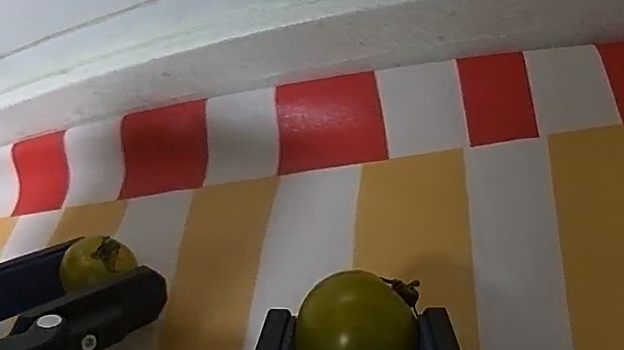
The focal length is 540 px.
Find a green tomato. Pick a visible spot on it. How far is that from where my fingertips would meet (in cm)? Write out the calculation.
Where the fingertips would meet: pixel (361, 327), depth ≈ 12.9 cm
Green tomato: pixel (355, 325), depth ≈ 10.6 cm
Ahead = object depth − fingertip depth = 10.6 − 12.9 = -2.3 cm
Right of the fingertips ≈ -0.1 cm
Down from the fingertips ≈ -0.7 cm
Total distance = √(ahead² + right² + down²) = √((-2.3)² + (-0.1)² + (-0.7)²) = 2.4 cm
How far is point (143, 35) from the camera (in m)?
0.214
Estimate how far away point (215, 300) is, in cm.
17.1
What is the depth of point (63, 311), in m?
0.129
